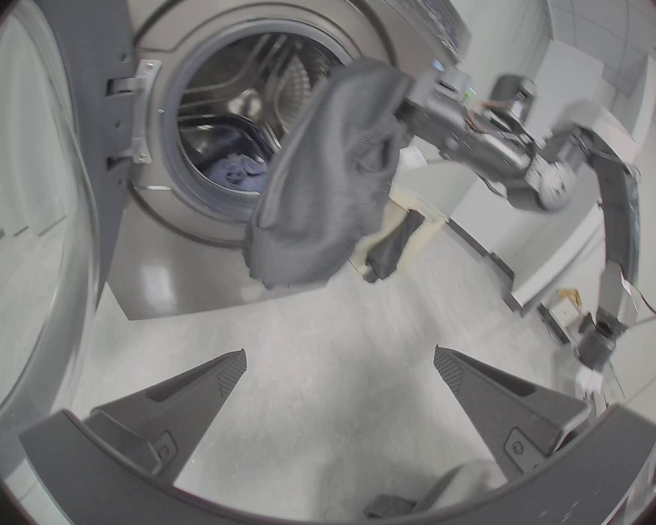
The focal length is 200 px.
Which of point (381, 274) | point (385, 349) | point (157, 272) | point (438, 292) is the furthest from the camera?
point (438, 292)

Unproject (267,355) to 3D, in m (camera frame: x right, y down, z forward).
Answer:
(-0.157, 0.239, 0.486)

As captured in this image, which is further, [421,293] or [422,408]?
[421,293]

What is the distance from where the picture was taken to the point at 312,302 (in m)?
0.668

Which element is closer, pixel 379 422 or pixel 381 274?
pixel 379 422

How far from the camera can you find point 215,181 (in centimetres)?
36.2

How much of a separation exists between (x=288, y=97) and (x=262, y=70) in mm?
104

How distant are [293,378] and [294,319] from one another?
174mm

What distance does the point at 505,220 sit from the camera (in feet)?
5.755

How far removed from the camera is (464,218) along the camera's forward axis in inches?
81.38

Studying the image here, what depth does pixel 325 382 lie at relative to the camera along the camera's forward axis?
49.3 centimetres

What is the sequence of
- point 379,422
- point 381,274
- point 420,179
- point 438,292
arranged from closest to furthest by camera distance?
point 379,422 → point 381,274 → point 438,292 → point 420,179

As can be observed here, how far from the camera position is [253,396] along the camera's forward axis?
0.402m

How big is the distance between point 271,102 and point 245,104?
68 mm

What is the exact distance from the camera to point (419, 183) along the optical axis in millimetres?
1353

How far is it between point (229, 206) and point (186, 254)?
124 millimetres

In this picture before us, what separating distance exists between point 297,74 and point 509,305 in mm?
2124

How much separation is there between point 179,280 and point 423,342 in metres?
0.822

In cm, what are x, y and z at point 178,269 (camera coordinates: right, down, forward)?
(-29.3, 1.6, 34.3)

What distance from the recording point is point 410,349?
0.677m

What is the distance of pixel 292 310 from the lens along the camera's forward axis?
612 mm

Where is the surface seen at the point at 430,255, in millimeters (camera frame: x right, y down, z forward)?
(733, -47, 1339)

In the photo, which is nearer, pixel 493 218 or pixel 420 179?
pixel 420 179
